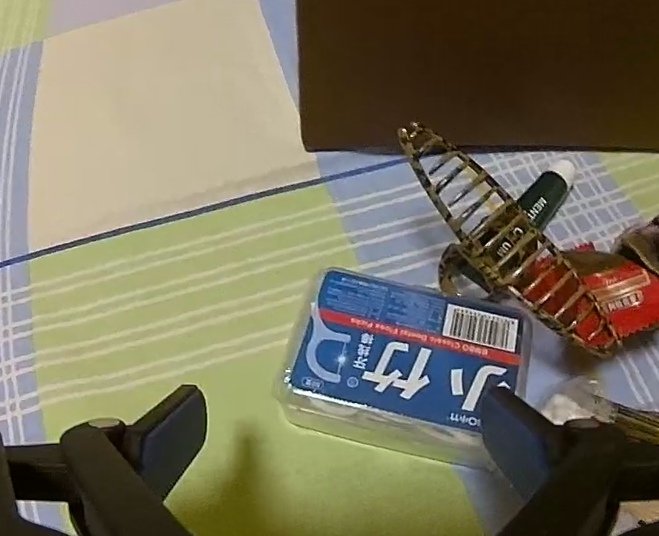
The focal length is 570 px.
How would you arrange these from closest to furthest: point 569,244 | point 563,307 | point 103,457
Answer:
point 103,457
point 563,307
point 569,244

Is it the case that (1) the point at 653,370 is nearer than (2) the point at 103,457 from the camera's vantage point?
No

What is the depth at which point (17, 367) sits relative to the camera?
0.718 ft

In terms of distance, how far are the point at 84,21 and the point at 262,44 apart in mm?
129

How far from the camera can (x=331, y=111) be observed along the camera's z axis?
0.253 m

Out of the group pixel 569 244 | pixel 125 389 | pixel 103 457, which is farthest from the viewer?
pixel 569 244

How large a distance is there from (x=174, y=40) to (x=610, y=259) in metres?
0.272

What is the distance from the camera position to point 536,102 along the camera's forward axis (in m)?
0.250

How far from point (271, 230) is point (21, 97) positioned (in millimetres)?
186

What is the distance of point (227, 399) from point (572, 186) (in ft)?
0.631

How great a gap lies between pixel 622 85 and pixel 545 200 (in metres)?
0.069

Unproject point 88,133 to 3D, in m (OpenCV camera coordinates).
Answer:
(-0.130, -0.072, 0.284)

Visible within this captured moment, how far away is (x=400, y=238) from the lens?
0.843 ft

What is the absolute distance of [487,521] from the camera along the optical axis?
0.194m

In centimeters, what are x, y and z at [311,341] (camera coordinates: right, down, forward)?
(-0.6, 2.5, 19.7)

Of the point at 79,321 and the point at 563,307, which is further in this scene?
the point at 79,321

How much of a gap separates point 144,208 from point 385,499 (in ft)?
0.552

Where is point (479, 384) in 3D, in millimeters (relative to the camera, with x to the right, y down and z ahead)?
(51, 40, 187)

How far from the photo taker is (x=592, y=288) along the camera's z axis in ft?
0.646

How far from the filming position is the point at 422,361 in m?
0.192

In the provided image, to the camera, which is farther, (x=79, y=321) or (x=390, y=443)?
(x=79, y=321)

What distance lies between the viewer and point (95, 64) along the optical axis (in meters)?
0.311

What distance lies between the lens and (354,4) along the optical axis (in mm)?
201
